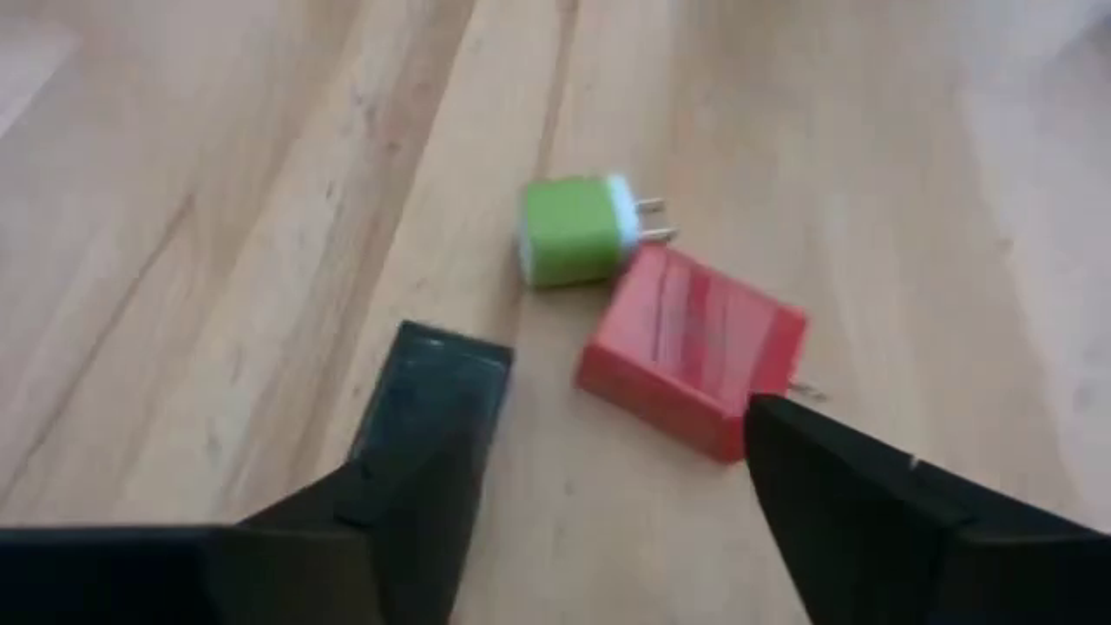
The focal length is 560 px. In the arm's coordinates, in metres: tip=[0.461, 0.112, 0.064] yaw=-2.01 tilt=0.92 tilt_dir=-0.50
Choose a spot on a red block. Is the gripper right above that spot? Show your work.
Red block: at (693, 349)
Going straight down, the gripper lands at: (577, 490)
Error right in the image ≈ 0.030 m
Error up in the image ≈ 0.033 m
Image right, in the arm's axes = (cos(yaw), sin(yaw)) = (cos(-2.01), sin(-2.01)) = (-0.425, -0.905)
Image up, in the arm's axes = (-sin(yaw), cos(yaw)) = (0.905, -0.425)
Move = error right · image right + error up · image up = 0.030 · (-0.425, -0.905) + 0.033 · (0.905, -0.425) = (0.017, -0.041) m
Target = tip + move = (0.461, 0.112) + (0.017, -0.041) = (0.478, 0.071) m
Length of the move = √(0.017² + (-0.041)²) = 0.044 m
Lined up (within 0.02 m)? 0.044 ≥ 0.02, so no
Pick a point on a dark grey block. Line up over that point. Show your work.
Dark grey block: at (434, 398)
Going straight down, the gripper lands at: (577, 490)
Error right in the image ≈ -0.040 m
Error up in the image ≈ 0.019 m
Image right, in the arm's axes = (cos(yaw), sin(yaw)) = (cos(-2.01), sin(-2.01)) = (-0.425, -0.905)
Image up, in the arm's axes = (-sin(yaw), cos(yaw)) = (0.905, -0.425)
Move = error right · image right + error up · image up = -0.040 · (-0.425, -0.905) + 0.019 · (0.905, -0.425) = (0.034, 0.028) m
Target = tip + move = (0.461, 0.112) + (0.034, 0.028) = (0.495, 0.140) m
Length of the move = √(0.034² + 0.028²) = 0.044 m
Already lined up (within 0.02 m)? 0.044 ≥ 0.02, so no
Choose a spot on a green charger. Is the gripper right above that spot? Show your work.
Green charger: at (578, 233)
Going straight down, the gripper lands at: (577, 490)
Error right in the image ≈ -0.002 m
Error up in the image ≈ 0.068 m
Image right, in the arm's axes = (cos(yaw), sin(yaw)) = (cos(-2.01), sin(-2.01)) = (-0.425, -0.905)
Image up, in the arm's axes = (-sin(yaw), cos(yaw)) = (0.905, -0.425)
Move = error right · image right + error up · image up = -0.002 · (-0.425, -0.905) + 0.068 · (0.905, -0.425) = (0.062, -0.027) m
Target = tip + move = (0.461, 0.112) + (0.062, -0.027) = (0.523, 0.085) m
Length of the move = √(0.062² + (-0.027)²) = 0.068 m
Lined up (within 0.02 m)? 0.068 ≥ 0.02, so no
